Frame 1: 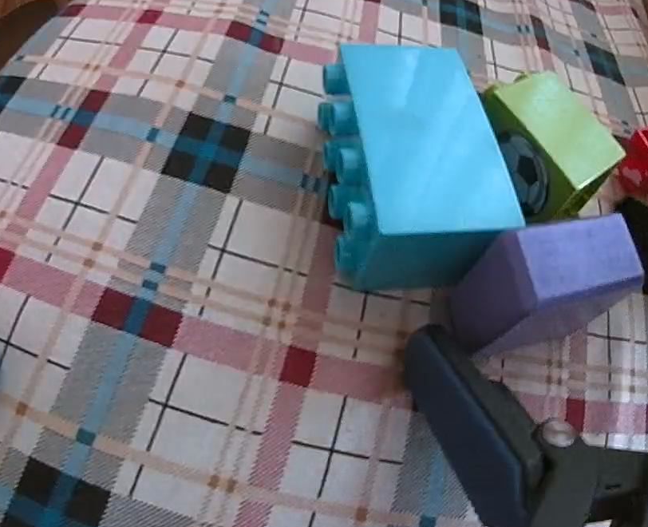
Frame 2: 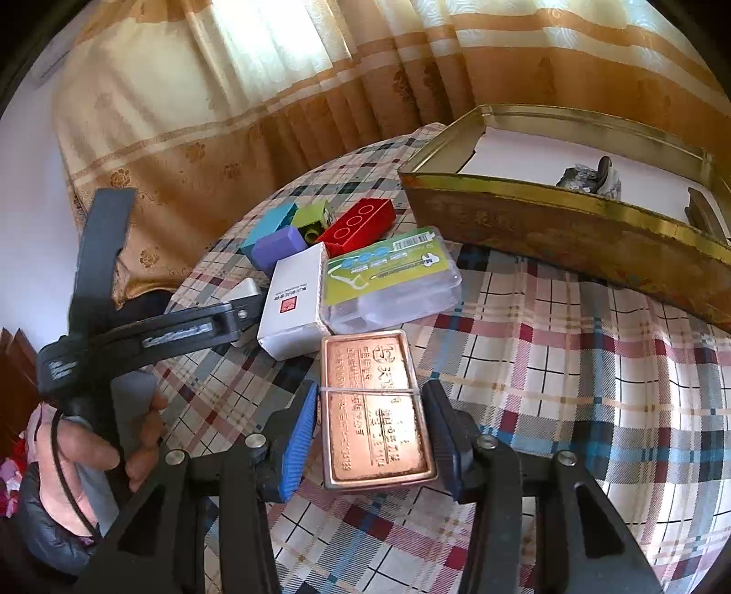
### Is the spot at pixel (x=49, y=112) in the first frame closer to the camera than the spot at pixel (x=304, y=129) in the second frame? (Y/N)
Y

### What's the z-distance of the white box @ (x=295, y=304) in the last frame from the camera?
162 millimeters

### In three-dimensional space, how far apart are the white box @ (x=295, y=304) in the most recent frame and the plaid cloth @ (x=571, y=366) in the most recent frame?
153 millimeters

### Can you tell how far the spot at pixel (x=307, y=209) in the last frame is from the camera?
235 millimeters

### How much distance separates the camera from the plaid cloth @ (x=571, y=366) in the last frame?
106 millimeters

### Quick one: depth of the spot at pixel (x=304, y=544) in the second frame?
92 millimeters

